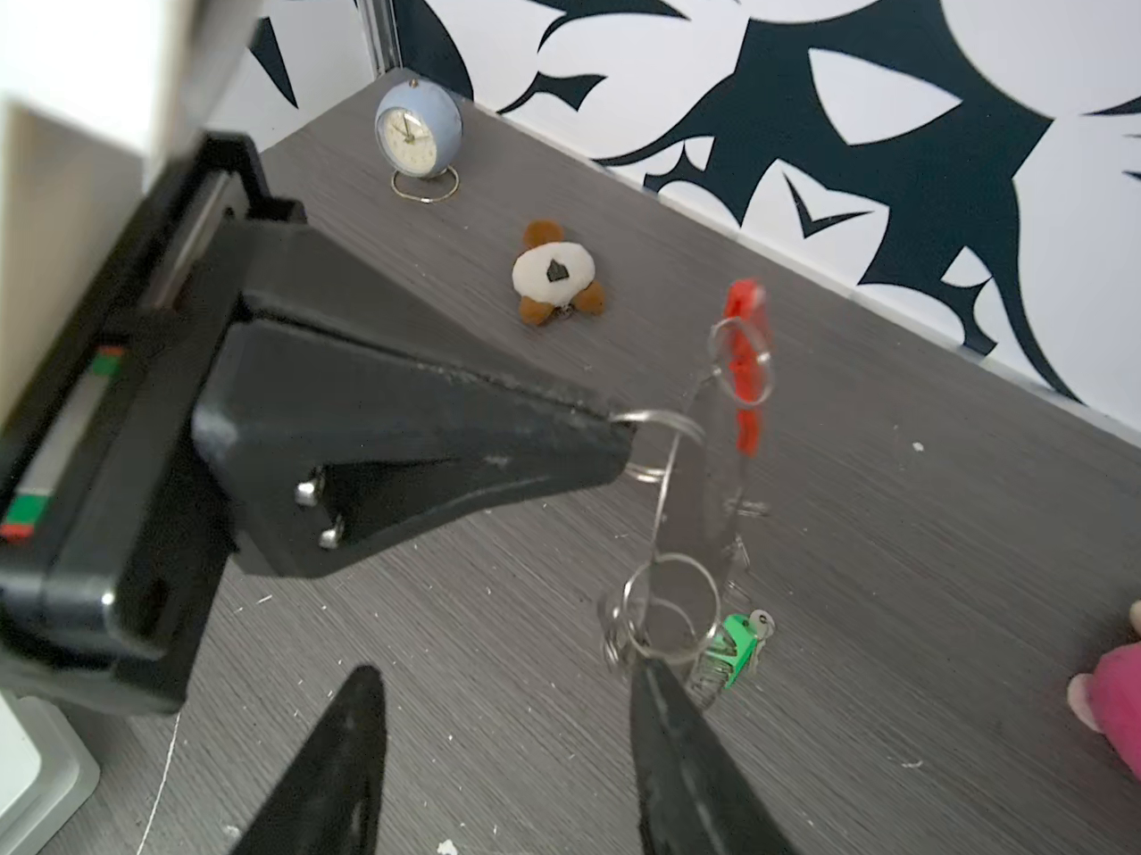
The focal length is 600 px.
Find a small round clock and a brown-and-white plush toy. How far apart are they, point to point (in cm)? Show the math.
Small round clock: pixel (416, 108), depth ≈ 59.3 cm
Brown-and-white plush toy: pixel (553, 268), depth ≈ 54.3 cm
Gap in the image plane ≈ 20.3 cm
Depth gap = 59.3 − 54.3 = 5.0 cm
Total distance = √(gap in the image plane² + depth gap²) = √(20.3² + 5.0²) = 20.9 cm
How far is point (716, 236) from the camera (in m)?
0.611
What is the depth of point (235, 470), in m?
0.104
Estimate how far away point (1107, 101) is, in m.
0.397
